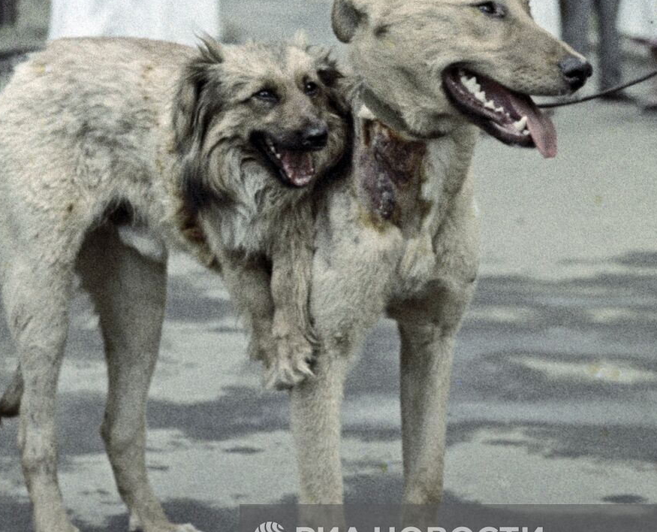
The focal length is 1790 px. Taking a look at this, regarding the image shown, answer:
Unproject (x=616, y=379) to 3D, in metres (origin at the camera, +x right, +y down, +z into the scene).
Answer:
(1.25, 0.49, 7.82)

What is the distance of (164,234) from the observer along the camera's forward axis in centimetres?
543

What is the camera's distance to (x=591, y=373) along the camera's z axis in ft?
26.0

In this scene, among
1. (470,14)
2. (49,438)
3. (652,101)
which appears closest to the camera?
(470,14)

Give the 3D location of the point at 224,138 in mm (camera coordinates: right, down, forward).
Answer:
(-291, -358, 5038)

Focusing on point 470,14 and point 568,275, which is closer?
point 470,14

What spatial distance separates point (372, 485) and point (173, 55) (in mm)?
1780

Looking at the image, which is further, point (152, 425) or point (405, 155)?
point (152, 425)

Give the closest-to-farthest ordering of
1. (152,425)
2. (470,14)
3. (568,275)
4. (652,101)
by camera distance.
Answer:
(470,14), (152,425), (568,275), (652,101)

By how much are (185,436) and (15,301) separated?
1.54m

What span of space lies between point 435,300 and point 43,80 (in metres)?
1.42

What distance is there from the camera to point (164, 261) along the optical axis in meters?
5.84

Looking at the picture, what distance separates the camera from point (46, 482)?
561 centimetres

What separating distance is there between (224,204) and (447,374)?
82 cm

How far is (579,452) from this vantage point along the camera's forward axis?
6.73 m

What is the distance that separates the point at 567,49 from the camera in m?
4.75

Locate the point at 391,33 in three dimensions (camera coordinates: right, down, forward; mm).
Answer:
(168, -621, 4799)

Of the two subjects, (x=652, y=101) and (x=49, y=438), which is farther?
(x=652, y=101)

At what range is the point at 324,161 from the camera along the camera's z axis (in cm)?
494

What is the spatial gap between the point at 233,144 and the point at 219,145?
0.04 metres

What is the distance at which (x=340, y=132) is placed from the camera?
497 cm

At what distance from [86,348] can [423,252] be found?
12.4ft

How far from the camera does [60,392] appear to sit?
24.9 feet
